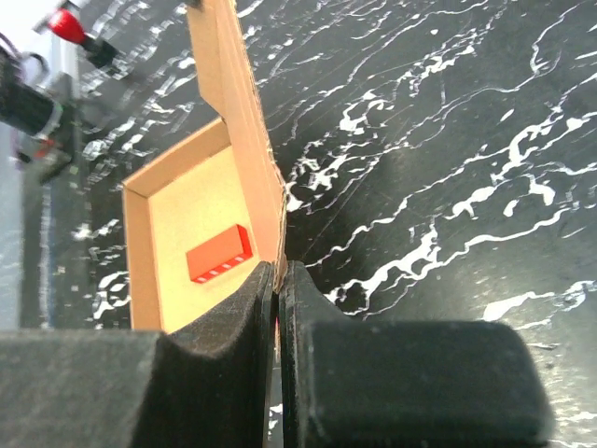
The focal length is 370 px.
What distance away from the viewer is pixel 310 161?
1.038 ft

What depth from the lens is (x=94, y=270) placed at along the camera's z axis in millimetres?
400

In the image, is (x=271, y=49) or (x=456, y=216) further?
(x=271, y=49)

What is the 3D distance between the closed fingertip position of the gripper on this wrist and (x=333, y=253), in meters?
0.134

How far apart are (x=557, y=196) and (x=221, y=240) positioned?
24.4cm

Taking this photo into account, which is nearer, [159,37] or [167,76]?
[167,76]

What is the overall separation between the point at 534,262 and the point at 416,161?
0.104 metres

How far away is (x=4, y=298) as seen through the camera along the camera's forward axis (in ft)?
1.529

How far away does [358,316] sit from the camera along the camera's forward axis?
0.255 metres

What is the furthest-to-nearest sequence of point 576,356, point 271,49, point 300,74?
1. point 271,49
2. point 300,74
3. point 576,356

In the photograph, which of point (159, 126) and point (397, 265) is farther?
point (159, 126)

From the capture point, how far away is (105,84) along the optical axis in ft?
1.720

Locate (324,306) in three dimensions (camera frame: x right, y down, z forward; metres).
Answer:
(0.006, 0.020, 0.094)

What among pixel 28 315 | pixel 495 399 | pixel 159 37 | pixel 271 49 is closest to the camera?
pixel 495 399

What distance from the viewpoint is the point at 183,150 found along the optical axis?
356mm

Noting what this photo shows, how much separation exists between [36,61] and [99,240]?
41.9cm

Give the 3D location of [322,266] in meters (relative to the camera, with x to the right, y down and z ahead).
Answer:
(0.017, 0.030, 0.280)

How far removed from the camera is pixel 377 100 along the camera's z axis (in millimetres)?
306

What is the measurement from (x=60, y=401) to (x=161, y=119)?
17.81 inches

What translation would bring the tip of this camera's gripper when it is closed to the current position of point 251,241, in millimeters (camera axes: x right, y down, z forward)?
(-33, -5, 165)

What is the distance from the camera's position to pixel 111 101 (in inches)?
19.76

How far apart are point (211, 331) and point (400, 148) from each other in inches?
9.51

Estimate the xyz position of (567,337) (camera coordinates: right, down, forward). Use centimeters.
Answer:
(14.8, 6.0, 19.9)

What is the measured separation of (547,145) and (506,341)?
255 millimetres

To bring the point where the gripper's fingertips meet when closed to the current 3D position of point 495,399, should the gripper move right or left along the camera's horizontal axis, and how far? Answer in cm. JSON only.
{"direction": "right", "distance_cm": 2.4}

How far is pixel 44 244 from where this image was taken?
1.523 feet

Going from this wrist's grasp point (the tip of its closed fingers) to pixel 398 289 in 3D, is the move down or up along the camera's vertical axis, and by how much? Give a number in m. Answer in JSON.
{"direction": "down", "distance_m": 0.025}
